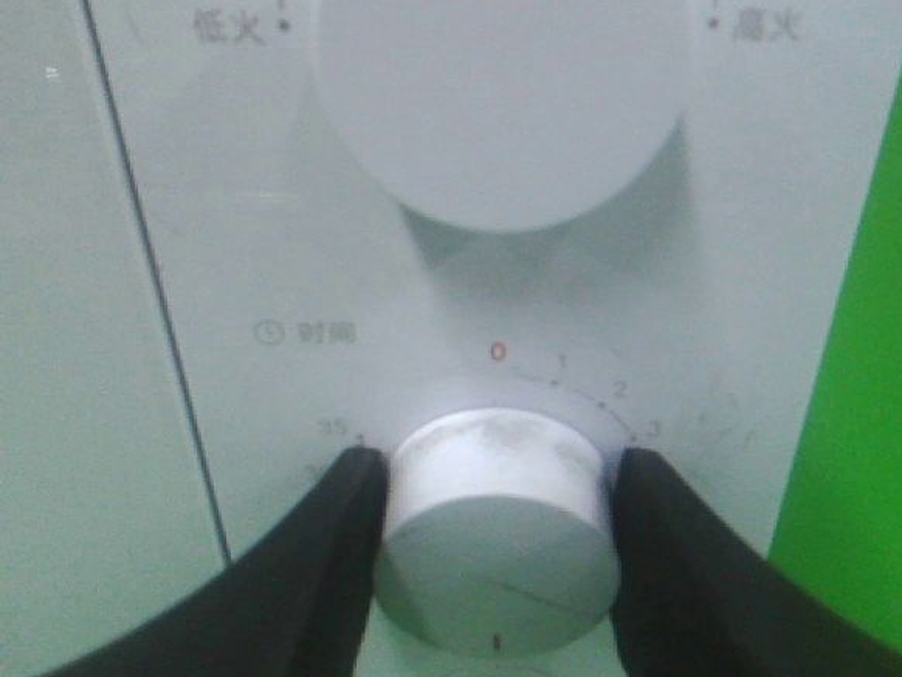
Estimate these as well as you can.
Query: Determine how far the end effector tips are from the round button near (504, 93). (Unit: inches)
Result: 2.7 inches
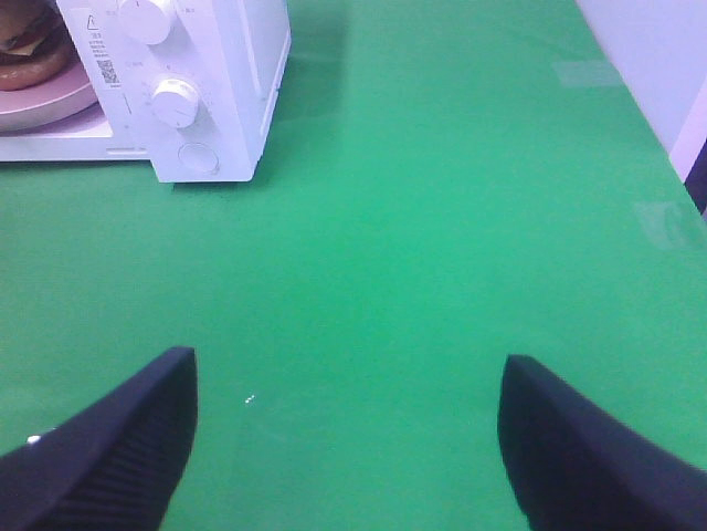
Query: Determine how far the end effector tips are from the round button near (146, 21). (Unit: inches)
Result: 14.8 inches
